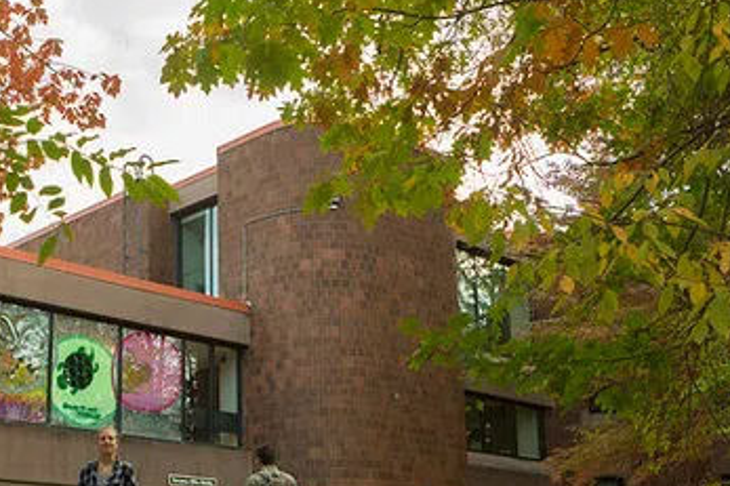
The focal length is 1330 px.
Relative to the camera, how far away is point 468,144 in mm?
7097

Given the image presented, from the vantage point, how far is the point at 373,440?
28.5m

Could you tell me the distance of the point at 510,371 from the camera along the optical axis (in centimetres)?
873

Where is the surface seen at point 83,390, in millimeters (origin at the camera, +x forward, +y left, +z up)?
(26328, 5645, -2954)

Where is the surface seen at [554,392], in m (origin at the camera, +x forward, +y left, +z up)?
(8.77, -1.21, -0.96)

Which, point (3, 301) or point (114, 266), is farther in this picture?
point (114, 266)

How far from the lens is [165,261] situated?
33.7m

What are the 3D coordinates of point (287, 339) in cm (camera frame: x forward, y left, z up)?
(2897, 171, -210)

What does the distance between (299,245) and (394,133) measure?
73.6ft

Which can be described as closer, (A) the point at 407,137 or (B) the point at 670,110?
(A) the point at 407,137

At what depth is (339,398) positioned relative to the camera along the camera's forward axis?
28.4 meters

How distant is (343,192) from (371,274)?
22336mm

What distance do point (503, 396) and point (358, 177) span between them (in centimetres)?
2962

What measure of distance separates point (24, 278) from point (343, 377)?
7283mm

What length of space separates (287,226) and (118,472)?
1955cm

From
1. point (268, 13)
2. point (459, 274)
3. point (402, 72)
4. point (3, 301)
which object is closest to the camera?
point (268, 13)

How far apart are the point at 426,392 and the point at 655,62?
21776 millimetres

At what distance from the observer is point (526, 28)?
5.84 metres

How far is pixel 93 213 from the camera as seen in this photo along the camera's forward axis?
1425 inches

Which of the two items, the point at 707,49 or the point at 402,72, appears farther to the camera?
the point at 402,72

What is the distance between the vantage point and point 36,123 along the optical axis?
19.9ft

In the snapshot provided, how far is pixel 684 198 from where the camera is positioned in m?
7.77

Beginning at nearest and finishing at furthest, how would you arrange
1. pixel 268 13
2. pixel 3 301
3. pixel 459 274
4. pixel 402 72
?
pixel 268 13, pixel 402 72, pixel 3 301, pixel 459 274
